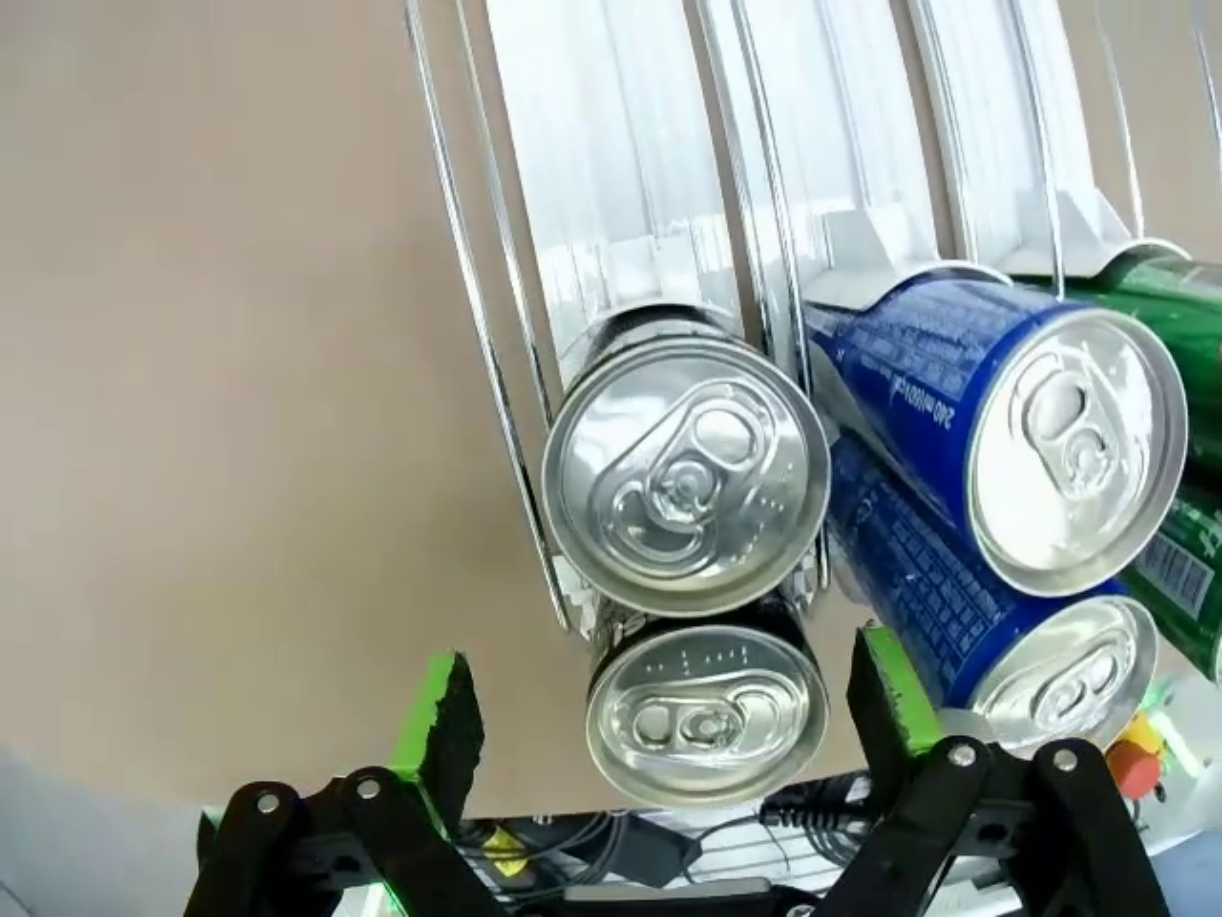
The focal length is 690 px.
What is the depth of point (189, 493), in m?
0.264
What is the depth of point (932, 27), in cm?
19.0
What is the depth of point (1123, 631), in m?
0.111
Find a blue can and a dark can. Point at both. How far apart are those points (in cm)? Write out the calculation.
Blue can: pixel (1051, 669), depth ≈ 11.2 cm
Dark can: pixel (707, 711), depth ≈ 13.7 cm
Offset in the image plane ≈ 6.7 cm
Depth offset = 13.7 - 11.2 = 2.5 cm
Straight-line distance = sqrt(offset in the image plane^2 + depth offset^2) = sqrt(6.7^2 + 2.5^2) = 7.2 cm
